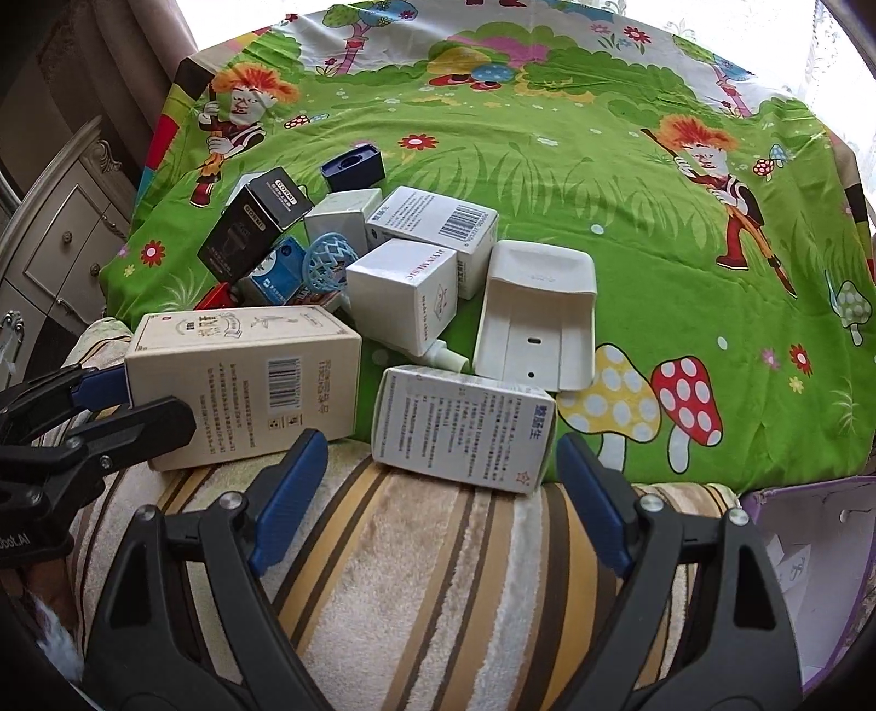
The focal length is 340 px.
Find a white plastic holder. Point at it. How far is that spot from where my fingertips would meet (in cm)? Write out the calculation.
Where the fingertips would meet: pixel (446, 433), depth: about 12.9 cm
White plastic holder: pixel (537, 318), depth: about 18.5 cm
Ahead = object depth - fingertip depth = 18.5 - 12.9 = 5.6 cm
Right of the fingertips: about 5.2 cm
Down from the fingertips: about -4.9 cm
Straight-line distance = sqrt(ahead^2 + right^2 + down^2) = sqrt(5.6^2 + 5.2^2 + (-4.9)^2) = 9.1 cm
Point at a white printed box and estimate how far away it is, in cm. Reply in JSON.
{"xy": [466, 430], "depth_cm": 12.3}
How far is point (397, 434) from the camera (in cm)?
12.7
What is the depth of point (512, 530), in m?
0.104
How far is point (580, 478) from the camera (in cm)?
9.1
